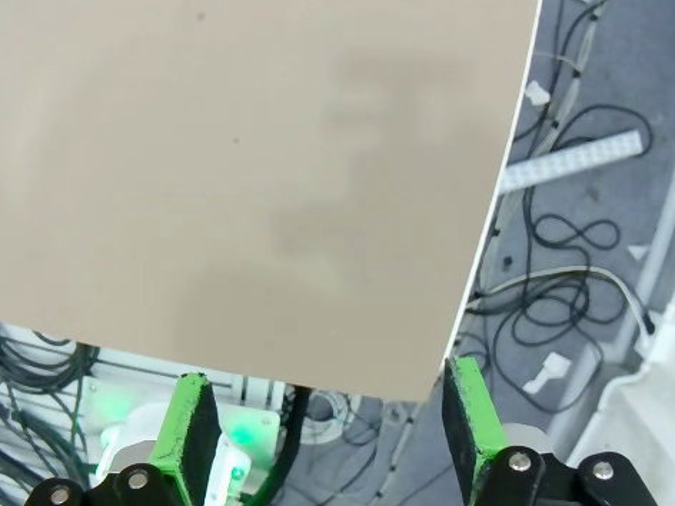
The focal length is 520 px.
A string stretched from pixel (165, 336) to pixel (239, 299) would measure 71 millimetres.
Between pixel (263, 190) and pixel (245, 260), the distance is 55 millimetres.
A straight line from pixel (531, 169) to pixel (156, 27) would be 987 millimetres long.
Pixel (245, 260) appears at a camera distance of 377 millimetres.
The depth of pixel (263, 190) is 361 millimetres.
